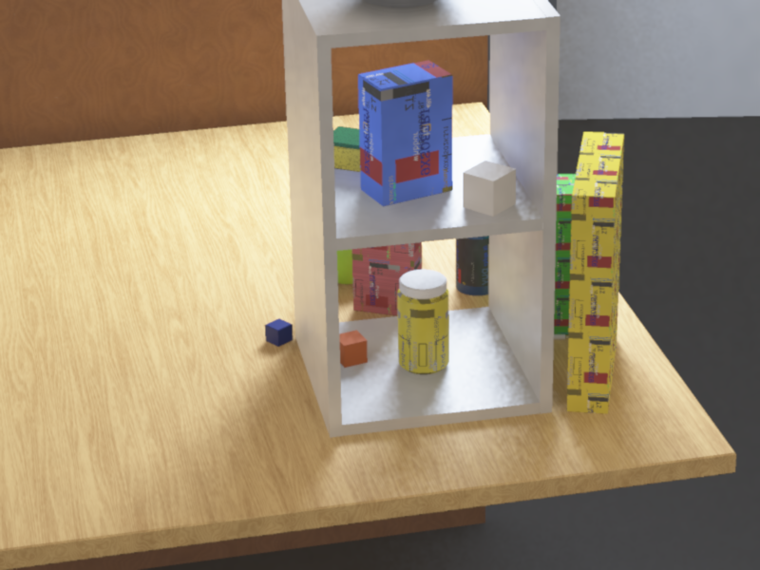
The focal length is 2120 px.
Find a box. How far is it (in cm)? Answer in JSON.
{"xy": [406, 132], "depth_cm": 268.0}
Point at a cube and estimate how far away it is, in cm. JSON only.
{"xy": [352, 349], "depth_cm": 287.3}
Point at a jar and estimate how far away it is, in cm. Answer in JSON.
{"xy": [423, 322], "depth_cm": 281.7}
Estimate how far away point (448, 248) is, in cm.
325.4
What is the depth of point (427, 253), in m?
3.240
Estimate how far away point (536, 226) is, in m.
2.670
